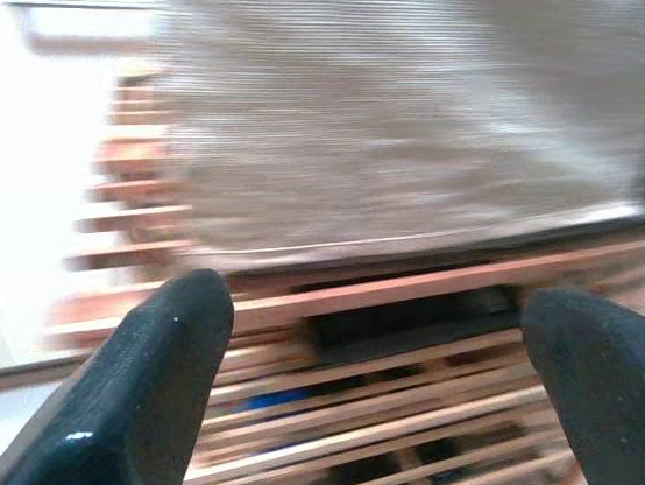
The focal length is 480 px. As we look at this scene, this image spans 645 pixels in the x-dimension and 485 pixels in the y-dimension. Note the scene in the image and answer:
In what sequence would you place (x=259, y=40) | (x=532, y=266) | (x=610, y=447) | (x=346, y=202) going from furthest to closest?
(x=532, y=266), (x=346, y=202), (x=259, y=40), (x=610, y=447)

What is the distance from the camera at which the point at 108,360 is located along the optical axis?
6.5 cm

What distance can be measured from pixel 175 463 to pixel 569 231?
1.130 ft

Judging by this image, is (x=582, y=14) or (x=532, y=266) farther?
(x=532, y=266)

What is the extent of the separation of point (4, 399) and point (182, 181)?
963 mm

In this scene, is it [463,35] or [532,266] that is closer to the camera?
[463,35]

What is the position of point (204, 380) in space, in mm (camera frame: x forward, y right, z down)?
(88, -22, 26)

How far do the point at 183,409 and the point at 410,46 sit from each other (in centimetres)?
20.9

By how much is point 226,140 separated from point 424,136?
0.353ft

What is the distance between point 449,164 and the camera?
0.915 ft

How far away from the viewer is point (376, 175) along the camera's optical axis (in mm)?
270

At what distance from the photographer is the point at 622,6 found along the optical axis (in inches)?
9.70

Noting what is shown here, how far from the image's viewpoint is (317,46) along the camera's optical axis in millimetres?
222

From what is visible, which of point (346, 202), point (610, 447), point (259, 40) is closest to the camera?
point (610, 447)

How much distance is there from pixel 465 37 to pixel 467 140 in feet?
0.192

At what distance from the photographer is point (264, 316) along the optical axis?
0.994 ft

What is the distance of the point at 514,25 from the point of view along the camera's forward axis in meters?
0.238

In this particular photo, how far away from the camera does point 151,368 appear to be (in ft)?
0.217

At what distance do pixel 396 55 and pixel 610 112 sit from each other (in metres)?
0.161

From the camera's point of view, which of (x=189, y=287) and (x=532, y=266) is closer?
(x=189, y=287)

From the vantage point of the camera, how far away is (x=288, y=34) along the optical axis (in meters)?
0.217

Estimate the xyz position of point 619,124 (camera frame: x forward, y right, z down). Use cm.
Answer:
(30.4, 19.6, -7.8)

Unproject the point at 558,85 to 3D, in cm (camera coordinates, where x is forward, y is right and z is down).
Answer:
(26.9, 13.6, -9.1)
